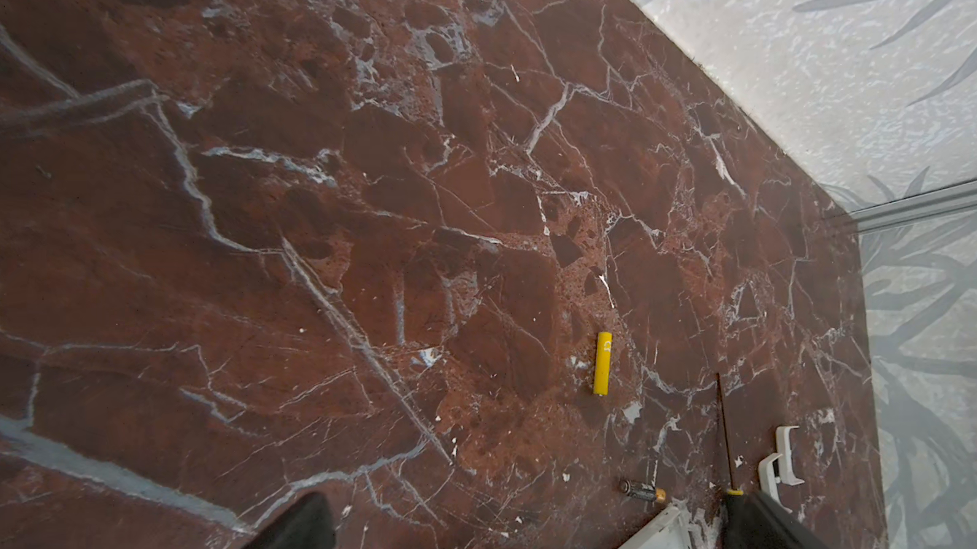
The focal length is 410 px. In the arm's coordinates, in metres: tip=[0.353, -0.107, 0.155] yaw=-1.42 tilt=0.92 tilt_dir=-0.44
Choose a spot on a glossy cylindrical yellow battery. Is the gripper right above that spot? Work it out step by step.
Glossy cylindrical yellow battery: at (605, 338)
Where the gripper would land: (360, 454)
Offset right in the picture ≈ 0.166 m
Offset up in the picture ≈ 0.065 m
Picture right, in the arm's axes = (cos(yaw), sin(yaw)) = (cos(-1.42), sin(-1.42)) = (0.150, -0.989)
Picture up, in the arm's axes = (-sin(yaw), cos(yaw)) = (0.989, 0.150)
Move = offset right * picture right + offset up * picture up = 0.166 * (0.150, -0.989) + 0.065 * (0.989, 0.150) = (0.089, -0.154) m
Target = tip + move = (0.353, -0.107) + (0.089, -0.154) = (0.442, -0.261) m
Length of the move = sqrt(0.089^2 + (-0.154)^2) = 0.178 m
Lined up (within 0.02 m)? 0.178 >= 0.02, so no
